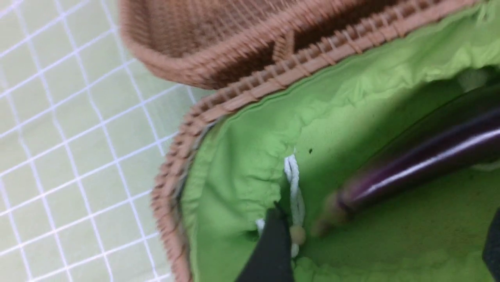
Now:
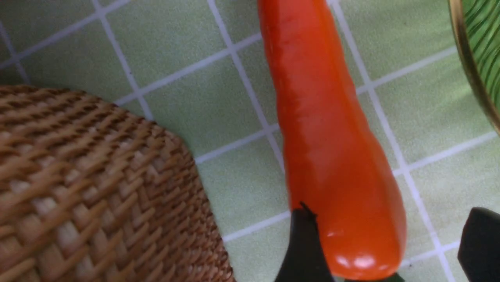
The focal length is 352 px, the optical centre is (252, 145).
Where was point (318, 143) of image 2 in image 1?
out of view
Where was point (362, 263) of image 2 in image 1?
out of view
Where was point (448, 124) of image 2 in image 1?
out of view
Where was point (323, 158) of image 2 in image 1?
out of view
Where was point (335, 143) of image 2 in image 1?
out of view
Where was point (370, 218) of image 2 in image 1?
out of view
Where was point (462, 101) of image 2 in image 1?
out of view
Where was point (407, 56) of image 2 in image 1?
out of view
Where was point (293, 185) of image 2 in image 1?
out of view
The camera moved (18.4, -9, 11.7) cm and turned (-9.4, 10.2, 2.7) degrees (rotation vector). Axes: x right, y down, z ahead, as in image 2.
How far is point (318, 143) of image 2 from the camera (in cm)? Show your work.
Match in image 1: out of view, so can't triangulate
Depth ≈ 12.3 cm
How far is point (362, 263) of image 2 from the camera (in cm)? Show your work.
Match in image 1: out of view, so can't triangulate
Depth ≈ 11.0 cm
